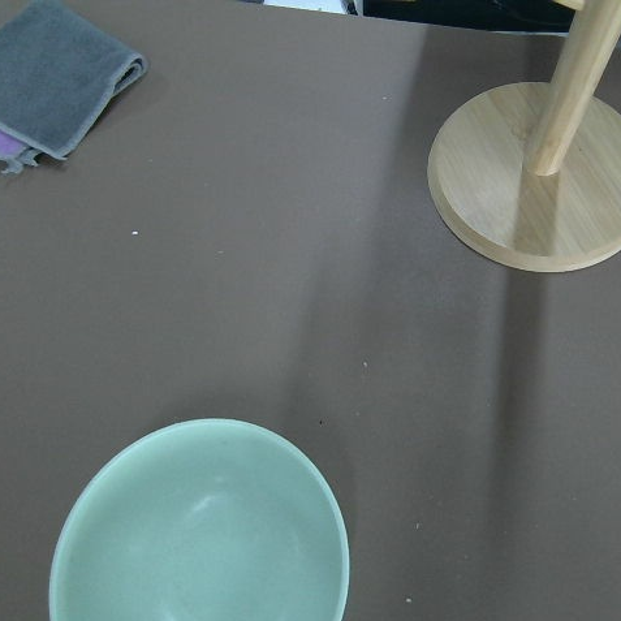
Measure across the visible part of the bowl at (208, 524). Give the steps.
Real size ~ 12.8 cm
Edges: (65, 522), (343, 522)
Apparent size = 343 - 65 = 278 px
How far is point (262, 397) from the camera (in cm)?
35.9
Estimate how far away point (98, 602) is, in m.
0.288
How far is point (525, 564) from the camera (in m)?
0.319
